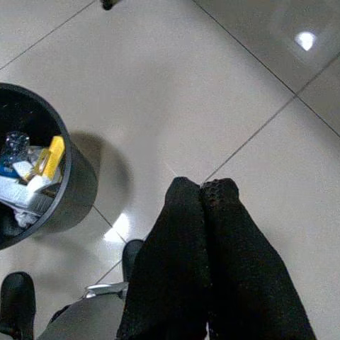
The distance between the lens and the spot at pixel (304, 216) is 601 millimetres.
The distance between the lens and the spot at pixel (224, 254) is 63 millimetres.
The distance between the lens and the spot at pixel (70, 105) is 664 millimetres.
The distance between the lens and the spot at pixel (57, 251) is 595 millimetres.
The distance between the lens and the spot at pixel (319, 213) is 603 millimetres.
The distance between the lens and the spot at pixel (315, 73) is 668 millimetres.
